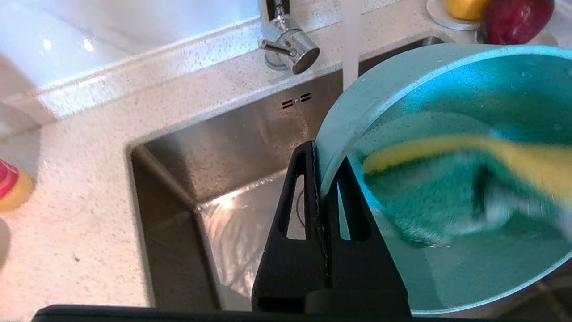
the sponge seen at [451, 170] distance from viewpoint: 15.6cm
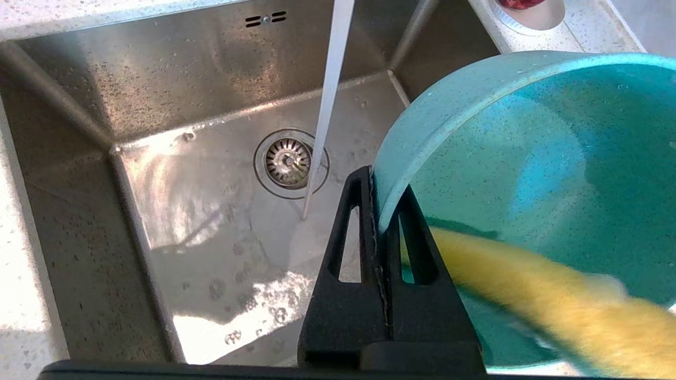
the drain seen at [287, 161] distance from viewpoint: 52.7cm
